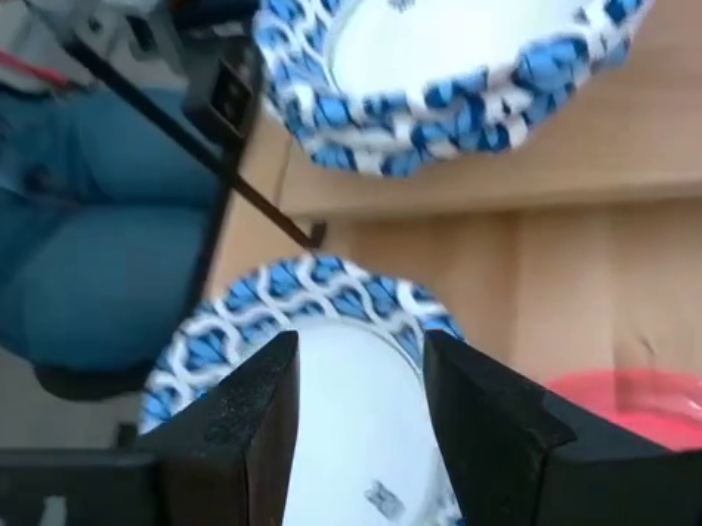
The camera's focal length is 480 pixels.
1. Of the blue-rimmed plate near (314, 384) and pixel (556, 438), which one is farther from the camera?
That's the blue-rimmed plate near (314, 384).
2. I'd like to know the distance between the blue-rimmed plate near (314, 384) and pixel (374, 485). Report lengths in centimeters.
About 6.1 centimeters, straight-line.
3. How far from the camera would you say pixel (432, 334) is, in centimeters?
About 10.6 centimeters from the camera.
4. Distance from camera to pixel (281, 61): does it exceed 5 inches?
Yes
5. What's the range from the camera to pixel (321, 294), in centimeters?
Approximately 25.5 centimeters.
